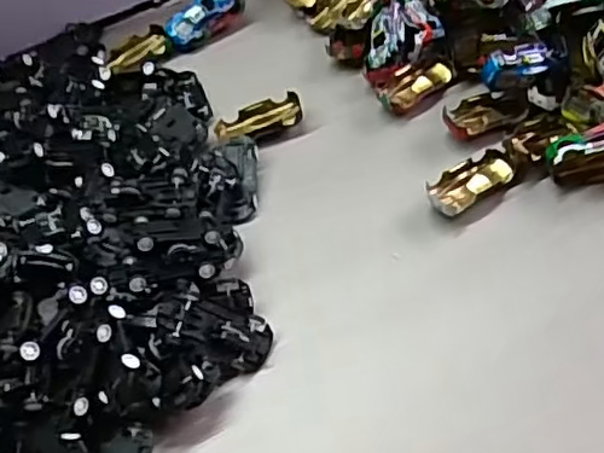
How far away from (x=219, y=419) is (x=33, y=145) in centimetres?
22.0

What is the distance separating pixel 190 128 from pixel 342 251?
5.91 inches

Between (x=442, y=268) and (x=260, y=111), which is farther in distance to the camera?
(x=260, y=111)

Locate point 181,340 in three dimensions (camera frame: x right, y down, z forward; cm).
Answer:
(-6.5, 6.3, 40.0)

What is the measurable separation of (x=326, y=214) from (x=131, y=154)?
141 millimetres

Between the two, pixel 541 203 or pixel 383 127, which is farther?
pixel 383 127

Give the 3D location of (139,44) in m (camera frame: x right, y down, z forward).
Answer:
(-0.131, -0.148, 0.601)

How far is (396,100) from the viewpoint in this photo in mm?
500

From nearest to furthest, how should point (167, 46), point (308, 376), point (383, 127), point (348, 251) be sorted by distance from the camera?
1. point (308, 376)
2. point (348, 251)
3. point (383, 127)
4. point (167, 46)

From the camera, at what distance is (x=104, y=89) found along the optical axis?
1.833ft

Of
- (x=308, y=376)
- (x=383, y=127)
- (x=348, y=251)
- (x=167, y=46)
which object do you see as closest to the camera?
(x=308, y=376)

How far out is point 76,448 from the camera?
37.0 centimetres

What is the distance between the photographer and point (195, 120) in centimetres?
52.1

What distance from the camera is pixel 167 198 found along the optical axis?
1.495 ft

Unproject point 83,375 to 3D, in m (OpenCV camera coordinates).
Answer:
(-0.112, 0.077, 0.383)

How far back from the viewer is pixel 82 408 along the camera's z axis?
0.38m

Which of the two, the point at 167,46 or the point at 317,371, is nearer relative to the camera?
the point at 317,371

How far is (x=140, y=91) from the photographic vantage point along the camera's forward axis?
0.56 meters

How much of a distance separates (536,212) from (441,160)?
0.250 feet

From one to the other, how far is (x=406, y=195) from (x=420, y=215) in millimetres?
21

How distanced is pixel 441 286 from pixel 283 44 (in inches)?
10.48

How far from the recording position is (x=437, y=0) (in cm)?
53.1

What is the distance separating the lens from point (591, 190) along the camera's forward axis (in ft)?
1.43
